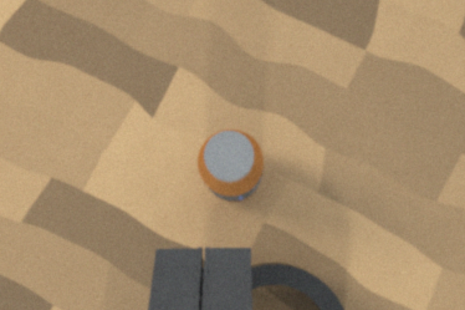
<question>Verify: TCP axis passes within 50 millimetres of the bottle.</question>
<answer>Nope.</answer>
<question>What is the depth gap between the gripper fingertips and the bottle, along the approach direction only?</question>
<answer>221 millimetres.</answer>
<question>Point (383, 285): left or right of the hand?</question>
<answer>Right.</answer>
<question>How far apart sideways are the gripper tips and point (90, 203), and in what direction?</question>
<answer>Left: 105 millimetres.</answer>
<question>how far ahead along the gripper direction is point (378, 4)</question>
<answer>395 millimetres.</answer>
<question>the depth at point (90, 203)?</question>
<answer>538 millimetres.</answer>
